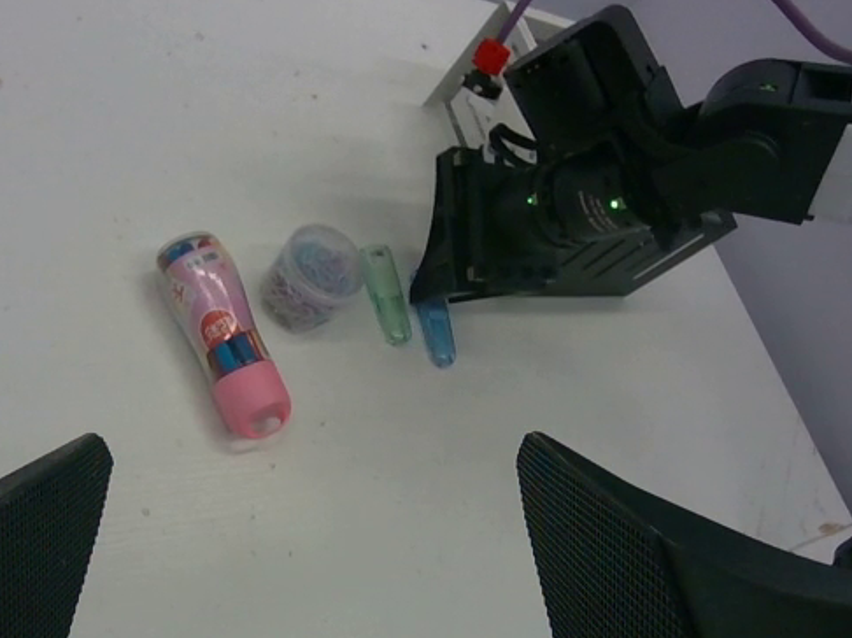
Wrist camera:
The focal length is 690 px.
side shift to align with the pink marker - left 75 millimetres
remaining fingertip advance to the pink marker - 240 millimetres
